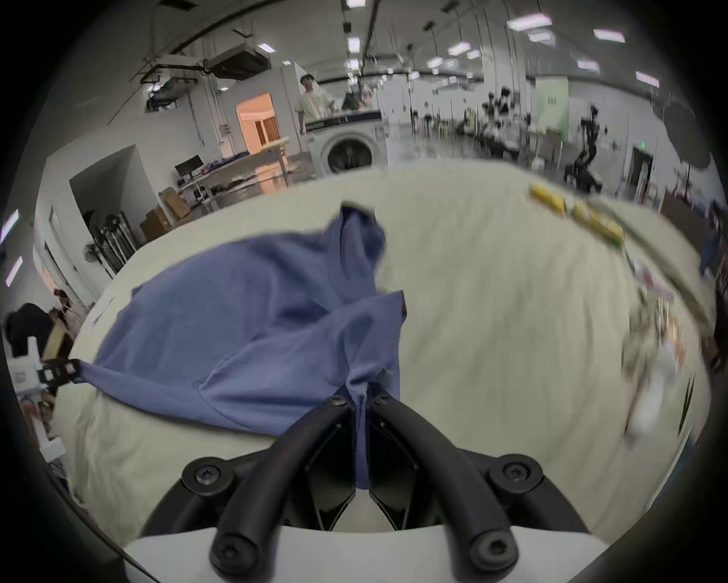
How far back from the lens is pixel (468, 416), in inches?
5.4 in
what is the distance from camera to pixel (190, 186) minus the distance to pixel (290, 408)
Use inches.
42.7 in
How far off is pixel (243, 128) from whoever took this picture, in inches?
175.1 in
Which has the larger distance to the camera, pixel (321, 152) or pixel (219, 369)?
Pixel (321, 152)
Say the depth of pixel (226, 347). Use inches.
8.0 in
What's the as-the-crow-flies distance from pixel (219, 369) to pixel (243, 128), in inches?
286.7 in
